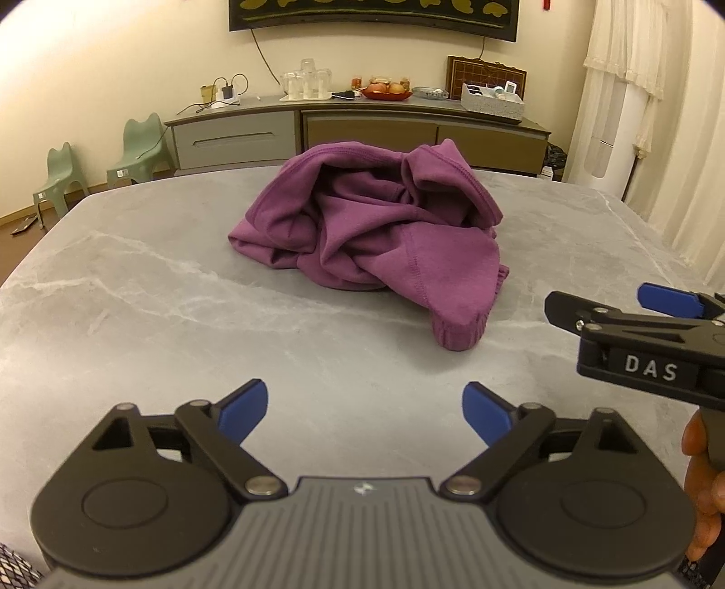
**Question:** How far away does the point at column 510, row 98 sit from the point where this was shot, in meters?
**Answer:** 1.183

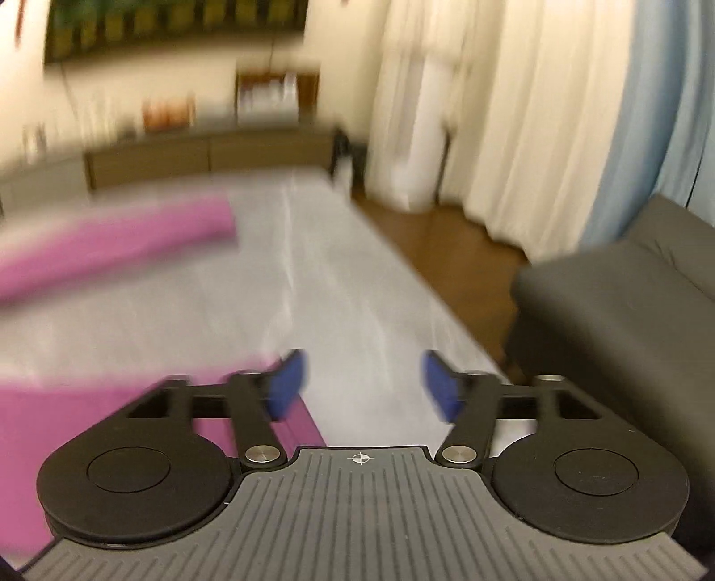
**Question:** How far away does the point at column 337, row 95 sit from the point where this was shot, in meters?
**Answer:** 1.687

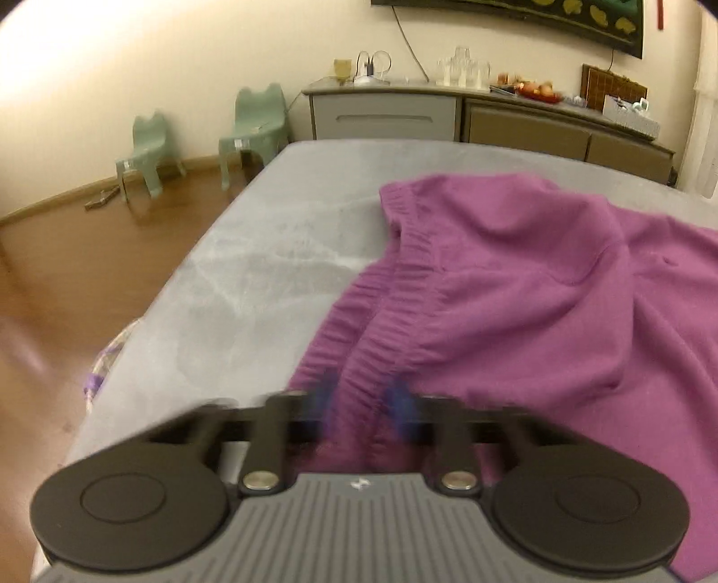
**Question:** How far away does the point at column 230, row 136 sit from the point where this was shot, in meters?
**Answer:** 1.421

